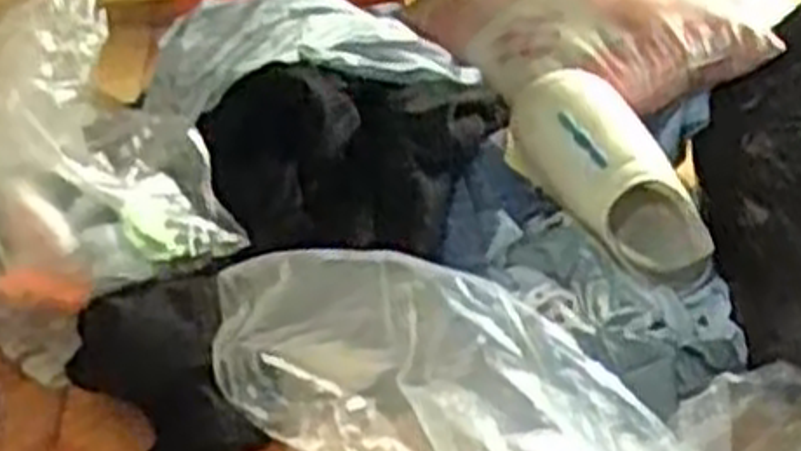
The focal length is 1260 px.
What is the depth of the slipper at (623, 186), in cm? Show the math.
Opposite edges: (520, 90), (710, 257)
Physical size across the line of sight ≈ 24.8 cm
Apparent size = √((710 − 520)² + (257 − 90)²) = 253 px
Distance = focal length × physical size / apparent size = 1260 × 24.8 / 253 = 123.5 cm
